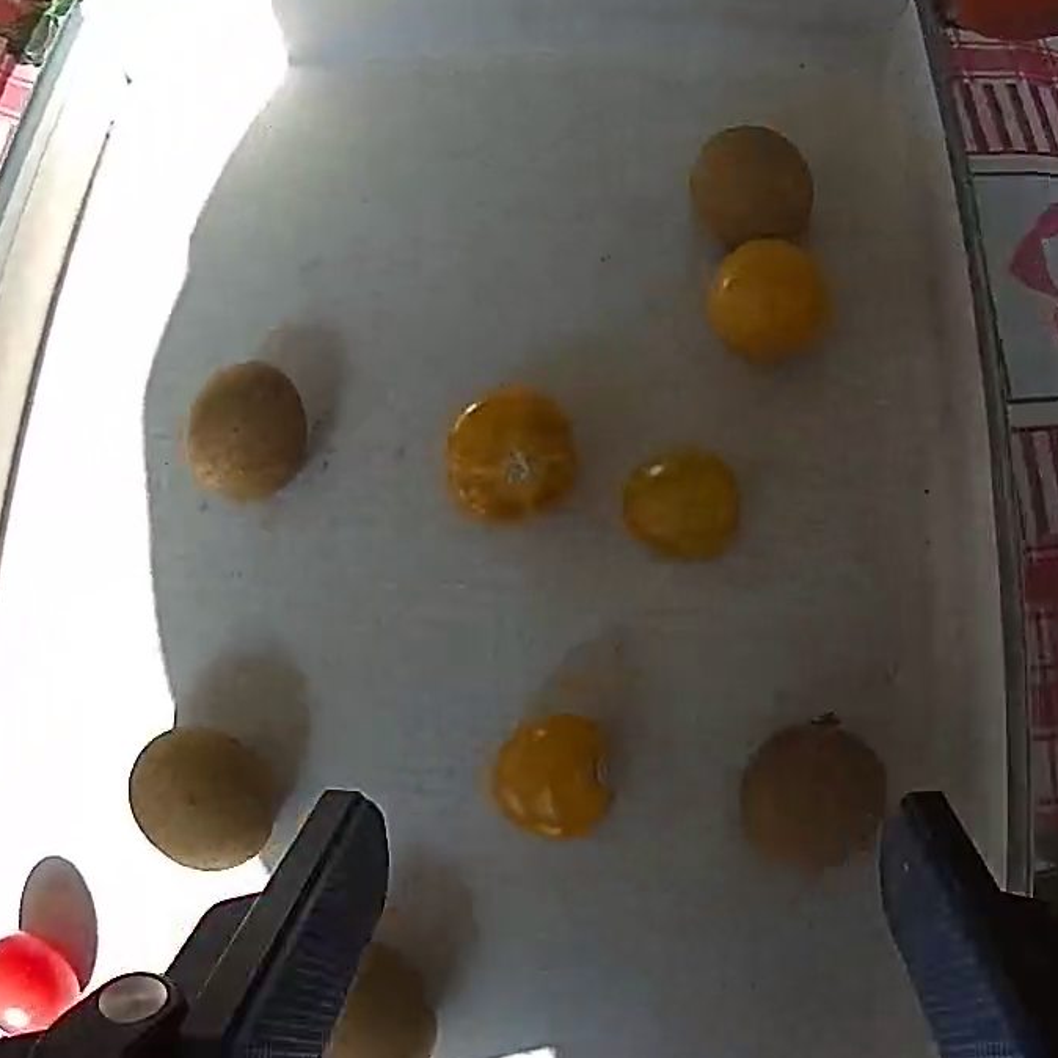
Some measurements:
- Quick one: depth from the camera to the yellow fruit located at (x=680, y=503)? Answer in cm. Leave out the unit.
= 17.1
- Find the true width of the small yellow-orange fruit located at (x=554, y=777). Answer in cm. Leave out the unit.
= 2.1
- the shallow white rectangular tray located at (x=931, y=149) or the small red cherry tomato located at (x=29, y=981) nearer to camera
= small red cherry tomato
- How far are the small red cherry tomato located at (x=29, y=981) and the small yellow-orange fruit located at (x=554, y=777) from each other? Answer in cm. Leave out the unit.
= 11.3
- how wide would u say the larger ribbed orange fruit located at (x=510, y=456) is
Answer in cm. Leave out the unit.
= 2.4
